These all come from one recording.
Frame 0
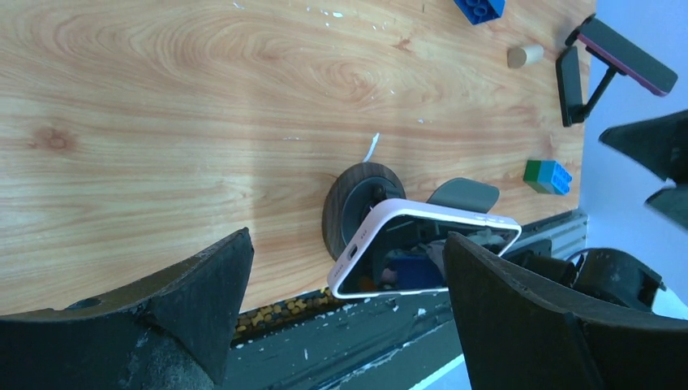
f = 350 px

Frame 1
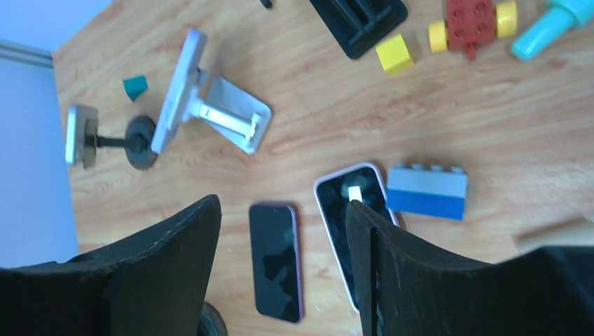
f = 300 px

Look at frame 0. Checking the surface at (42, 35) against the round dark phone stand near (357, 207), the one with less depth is the surface at (42, 35).
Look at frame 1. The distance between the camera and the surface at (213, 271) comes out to 441 millimeters.
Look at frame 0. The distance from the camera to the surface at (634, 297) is 389 millimeters.
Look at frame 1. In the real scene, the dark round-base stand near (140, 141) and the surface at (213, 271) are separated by 240 millimeters, point to point.
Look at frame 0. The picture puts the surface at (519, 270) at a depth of 104 millimeters.
